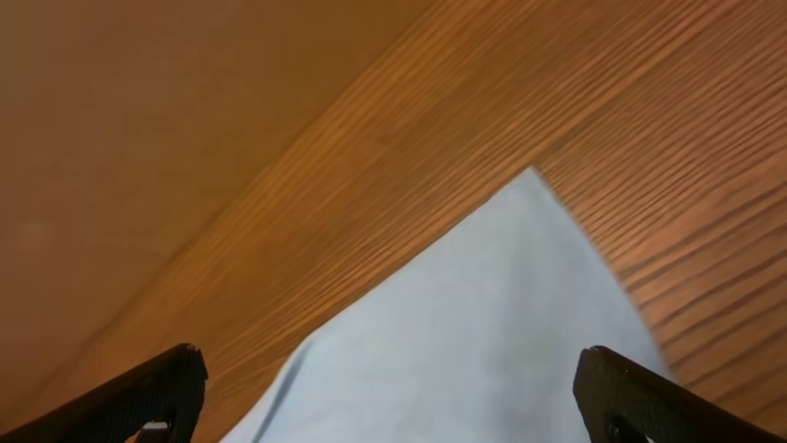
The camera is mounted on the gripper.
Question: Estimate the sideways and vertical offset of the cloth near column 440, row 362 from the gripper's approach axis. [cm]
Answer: Right 3.2 cm / down 11.6 cm.

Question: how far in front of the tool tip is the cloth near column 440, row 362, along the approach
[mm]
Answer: 121 mm.

